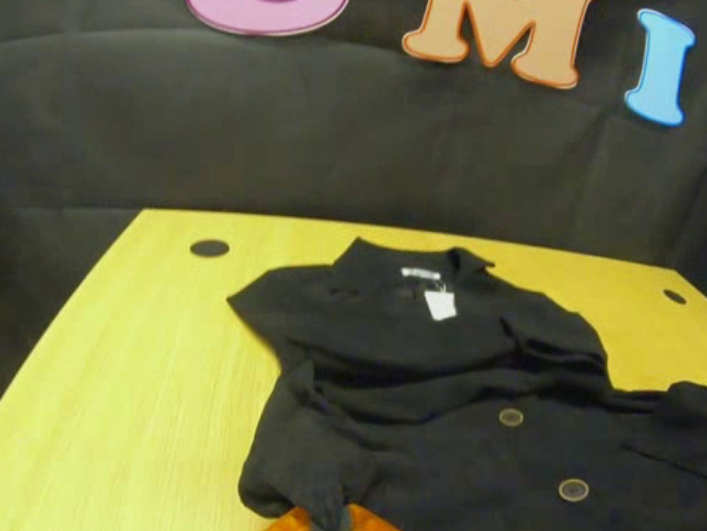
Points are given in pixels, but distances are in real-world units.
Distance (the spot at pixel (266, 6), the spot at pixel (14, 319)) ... 32.2 inches
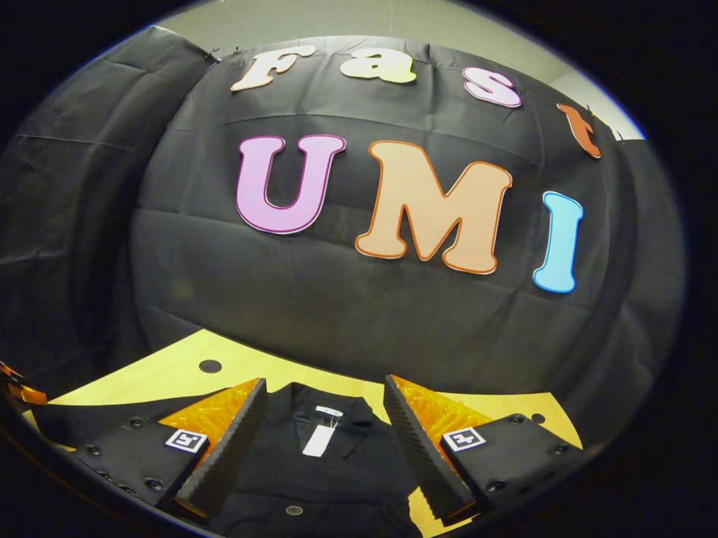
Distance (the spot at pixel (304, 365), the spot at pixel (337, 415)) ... 10.1 inches
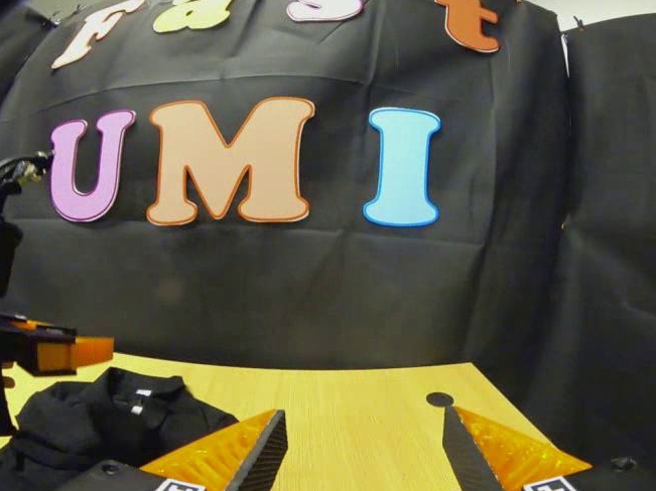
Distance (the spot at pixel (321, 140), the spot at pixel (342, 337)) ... 19.8 inches
